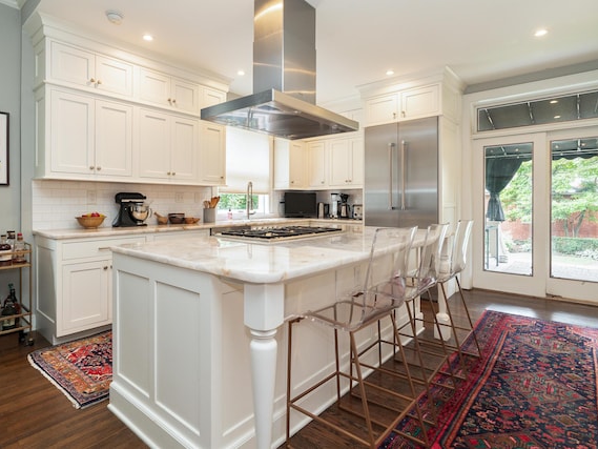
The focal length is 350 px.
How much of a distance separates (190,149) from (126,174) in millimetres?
814

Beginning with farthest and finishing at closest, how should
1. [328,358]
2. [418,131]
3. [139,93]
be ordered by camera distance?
1. [418,131]
2. [139,93]
3. [328,358]

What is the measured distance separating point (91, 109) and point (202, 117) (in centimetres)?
132

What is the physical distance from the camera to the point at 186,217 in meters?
4.25

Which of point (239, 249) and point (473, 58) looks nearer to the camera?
point (239, 249)

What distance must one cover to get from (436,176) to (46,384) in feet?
13.4

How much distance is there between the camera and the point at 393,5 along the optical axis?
283 cm

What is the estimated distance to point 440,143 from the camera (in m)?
4.17

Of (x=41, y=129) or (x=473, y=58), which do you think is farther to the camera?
(x=473, y=58)

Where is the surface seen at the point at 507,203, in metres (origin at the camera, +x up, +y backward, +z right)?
(0.27, -4.65, 2.66)

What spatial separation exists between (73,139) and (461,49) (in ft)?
12.6

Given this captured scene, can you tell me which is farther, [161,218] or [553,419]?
[161,218]

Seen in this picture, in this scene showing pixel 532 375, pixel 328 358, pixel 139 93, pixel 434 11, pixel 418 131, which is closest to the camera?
pixel 328 358

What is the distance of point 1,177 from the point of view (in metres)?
2.89

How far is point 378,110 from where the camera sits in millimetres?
4625

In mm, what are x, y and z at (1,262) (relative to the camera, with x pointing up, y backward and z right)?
(-299, -2696, -2350)

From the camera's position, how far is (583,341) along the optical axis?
3.07 metres

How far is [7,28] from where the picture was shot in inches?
115

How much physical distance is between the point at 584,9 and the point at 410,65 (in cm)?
152

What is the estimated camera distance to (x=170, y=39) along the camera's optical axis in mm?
3308

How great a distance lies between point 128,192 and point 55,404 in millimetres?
2208

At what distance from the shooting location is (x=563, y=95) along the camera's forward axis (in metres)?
4.27

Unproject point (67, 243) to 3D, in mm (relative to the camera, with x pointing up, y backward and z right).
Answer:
(-149, -2710, -1822)
